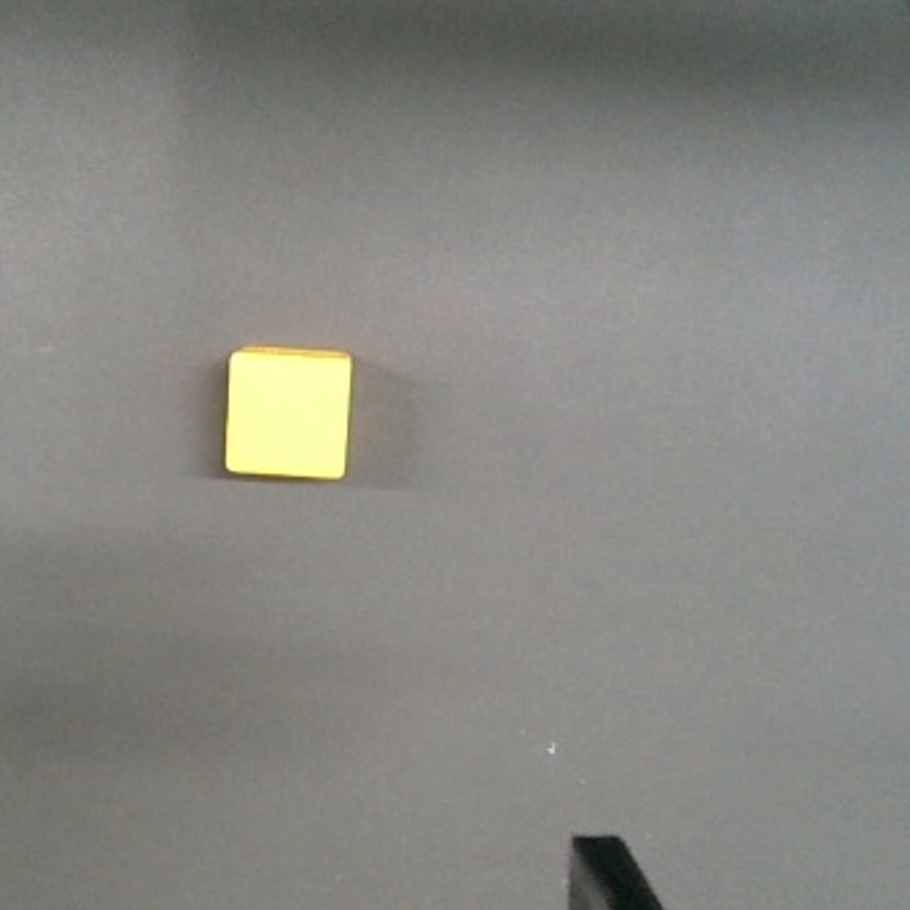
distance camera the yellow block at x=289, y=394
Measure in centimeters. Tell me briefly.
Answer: From the viewpoint of this photo, the yellow block at x=289, y=394 is 44.0 cm away.
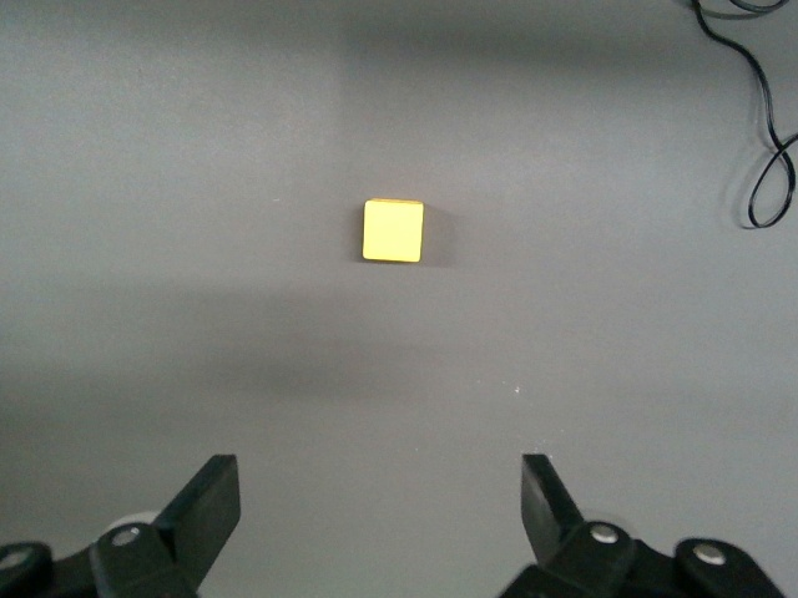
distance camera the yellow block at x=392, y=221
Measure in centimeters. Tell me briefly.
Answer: From the viewpoint of this photo, the yellow block at x=392, y=221 is 42.3 cm away.
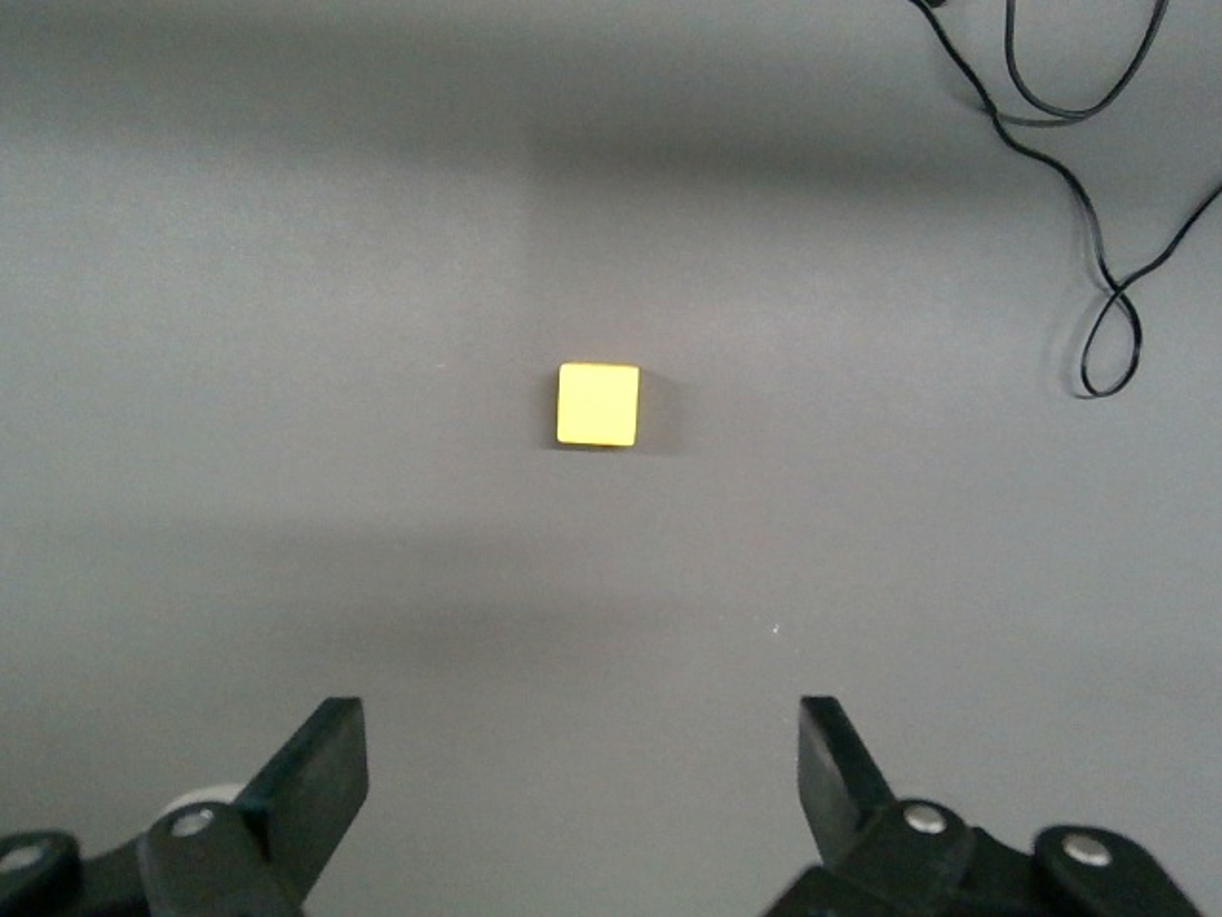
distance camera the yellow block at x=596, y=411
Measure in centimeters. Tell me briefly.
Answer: From the viewpoint of this photo, the yellow block at x=596, y=411 is 48.3 cm away.
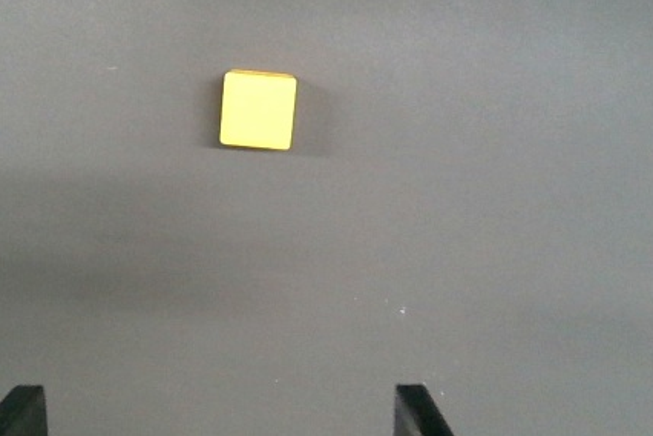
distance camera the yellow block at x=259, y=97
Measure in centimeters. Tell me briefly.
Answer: From the viewpoint of this photo, the yellow block at x=259, y=97 is 42.1 cm away.
